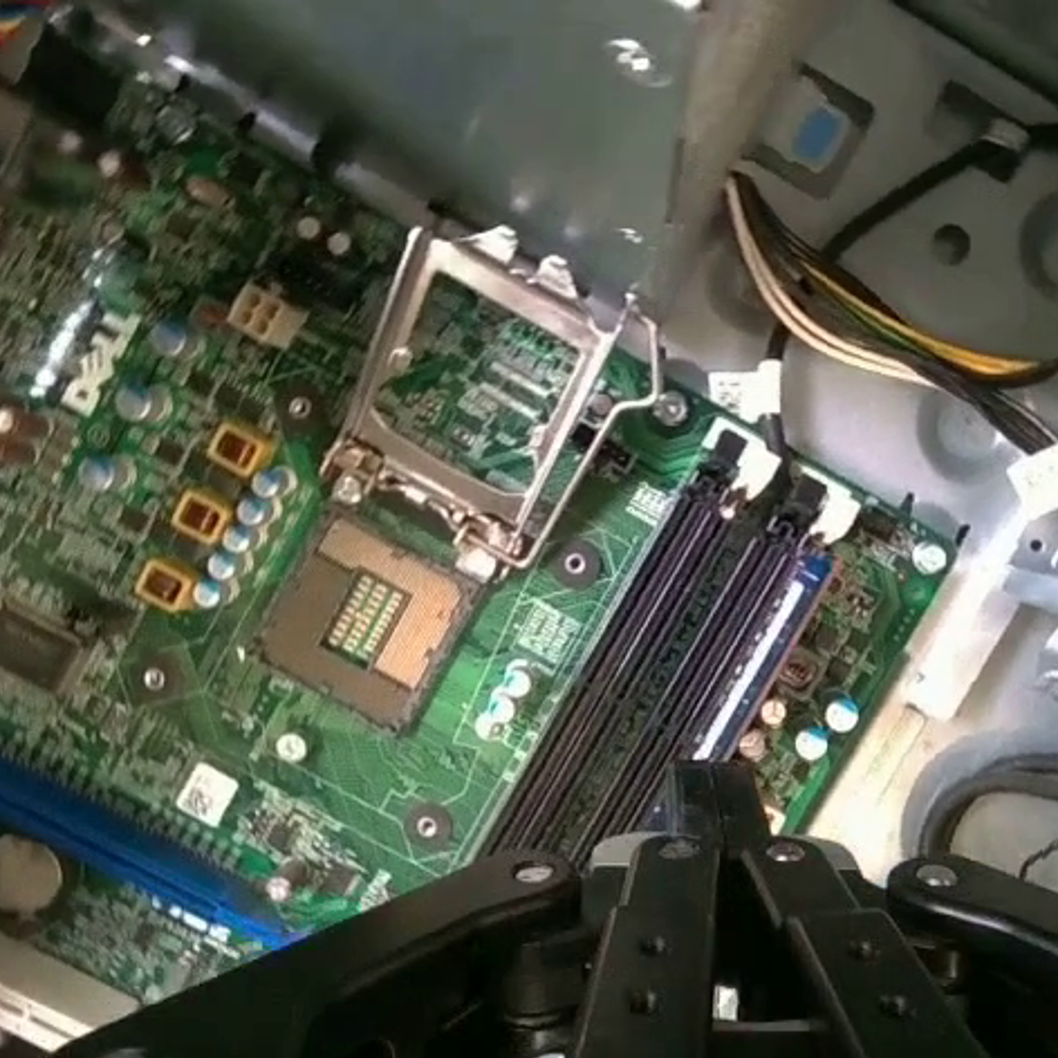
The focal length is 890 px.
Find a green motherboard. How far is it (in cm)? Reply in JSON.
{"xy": [236, 655], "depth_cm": 21.3}
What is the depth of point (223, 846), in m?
0.217
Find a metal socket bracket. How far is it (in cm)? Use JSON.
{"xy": [500, 521], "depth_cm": 20.8}
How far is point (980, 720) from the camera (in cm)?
23.3
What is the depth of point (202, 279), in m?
0.205
